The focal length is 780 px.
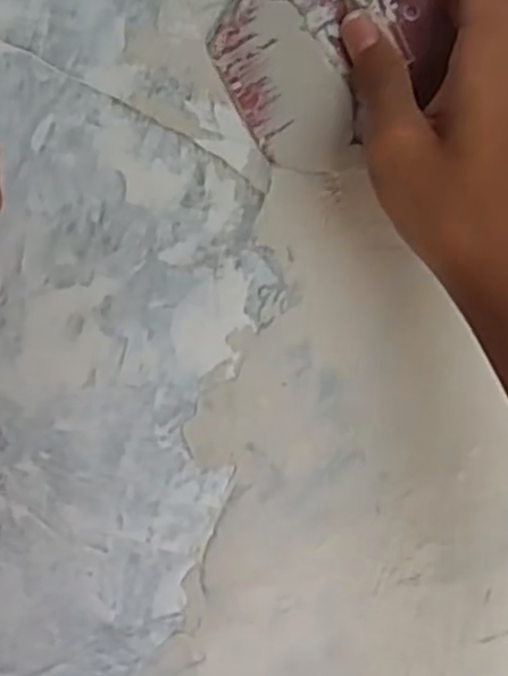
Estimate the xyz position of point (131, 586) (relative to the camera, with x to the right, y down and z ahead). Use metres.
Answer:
(-0.060, 0.121, 0.401)

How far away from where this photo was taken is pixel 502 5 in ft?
0.897

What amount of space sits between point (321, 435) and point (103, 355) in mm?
117

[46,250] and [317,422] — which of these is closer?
[46,250]

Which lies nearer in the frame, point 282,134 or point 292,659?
point 282,134

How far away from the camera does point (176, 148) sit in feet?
1.091

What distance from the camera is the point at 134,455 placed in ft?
1.242

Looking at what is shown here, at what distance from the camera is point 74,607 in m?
0.396

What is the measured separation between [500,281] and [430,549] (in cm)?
20.1

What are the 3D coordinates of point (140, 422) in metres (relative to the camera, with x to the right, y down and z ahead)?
(-0.053, 0.039, 0.373)

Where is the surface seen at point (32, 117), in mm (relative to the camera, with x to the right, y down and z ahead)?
(-91, -91, 313)

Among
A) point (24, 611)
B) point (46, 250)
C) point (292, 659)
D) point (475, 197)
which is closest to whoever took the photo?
point (475, 197)

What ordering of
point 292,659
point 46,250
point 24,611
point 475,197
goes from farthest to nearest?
point 292,659, point 24,611, point 46,250, point 475,197

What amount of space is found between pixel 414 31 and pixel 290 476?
0.221 metres

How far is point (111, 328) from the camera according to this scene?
0.354m

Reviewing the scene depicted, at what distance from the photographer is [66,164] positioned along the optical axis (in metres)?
0.324

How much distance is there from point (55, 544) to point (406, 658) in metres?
0.209

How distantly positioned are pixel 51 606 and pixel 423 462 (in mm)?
197

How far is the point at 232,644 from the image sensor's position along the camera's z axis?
427mm

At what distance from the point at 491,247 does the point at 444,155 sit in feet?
0.126

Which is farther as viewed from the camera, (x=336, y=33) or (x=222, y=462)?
(x=222, y=462)

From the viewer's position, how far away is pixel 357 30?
12.03 inches

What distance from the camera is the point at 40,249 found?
335 mm
